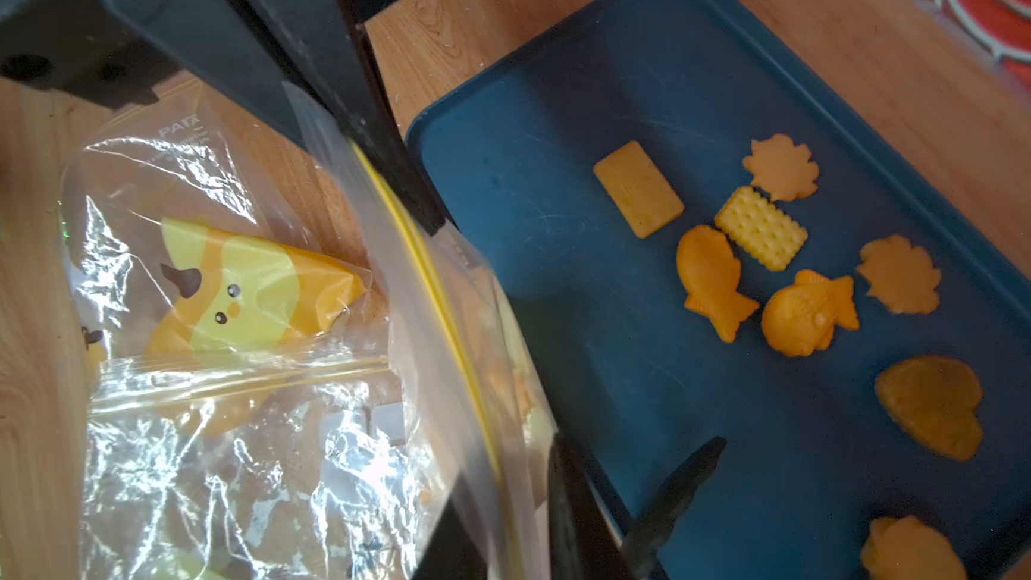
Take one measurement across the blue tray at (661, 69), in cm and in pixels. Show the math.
True size ≈ 26.5 cm
Edge pixels: (595, 461), (898, 156)
Size in the image = √((898 - 595)² + (461 - 156)²) = 430 px
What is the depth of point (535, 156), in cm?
28.4
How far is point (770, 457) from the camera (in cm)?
22.3
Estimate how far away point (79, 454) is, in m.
0.250
